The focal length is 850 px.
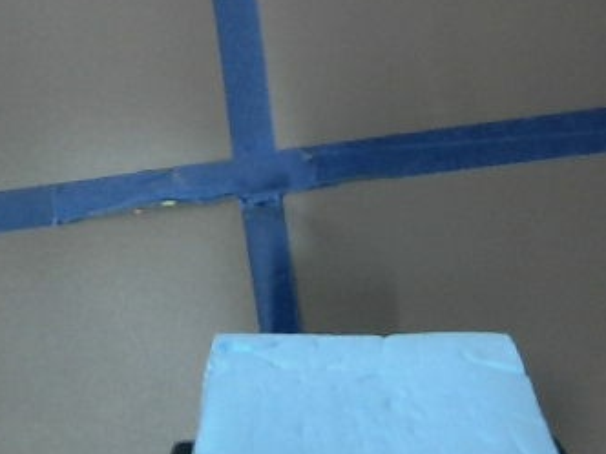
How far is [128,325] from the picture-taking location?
8.10 inches

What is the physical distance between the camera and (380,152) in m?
0.19

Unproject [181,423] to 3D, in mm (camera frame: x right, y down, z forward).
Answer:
(-30, 48, 209)

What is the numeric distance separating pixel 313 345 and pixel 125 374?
0.06 meters

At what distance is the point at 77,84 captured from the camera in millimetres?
195

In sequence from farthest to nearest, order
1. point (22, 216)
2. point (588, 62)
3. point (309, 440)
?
point (22, 216) → point (588, 62) → point (309, 440)

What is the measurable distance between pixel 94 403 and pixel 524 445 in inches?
4.39

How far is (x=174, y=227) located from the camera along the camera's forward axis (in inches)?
7.86

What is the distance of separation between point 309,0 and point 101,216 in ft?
0.23

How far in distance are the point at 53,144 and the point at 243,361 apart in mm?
72

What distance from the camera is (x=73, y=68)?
0.638ft

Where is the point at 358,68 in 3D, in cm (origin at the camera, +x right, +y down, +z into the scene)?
(1.2, -3.5, 18.7)

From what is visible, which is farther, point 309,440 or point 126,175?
point 126,175

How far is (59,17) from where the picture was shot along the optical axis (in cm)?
19.2

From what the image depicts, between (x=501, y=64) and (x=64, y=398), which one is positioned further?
(x=64, y=398)

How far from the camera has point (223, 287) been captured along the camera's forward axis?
0.20 meters

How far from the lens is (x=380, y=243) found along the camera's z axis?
19.5cm

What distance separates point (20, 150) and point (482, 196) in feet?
0.35

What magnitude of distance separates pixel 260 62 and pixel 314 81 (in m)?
0.01

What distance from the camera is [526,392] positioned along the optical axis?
15.8 centimetres

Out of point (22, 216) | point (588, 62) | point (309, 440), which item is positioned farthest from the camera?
point (22, 216)

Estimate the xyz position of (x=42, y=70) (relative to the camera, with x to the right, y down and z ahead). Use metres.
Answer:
(-0.060, -0.036, 0.195)

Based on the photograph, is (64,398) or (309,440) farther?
(64,398)
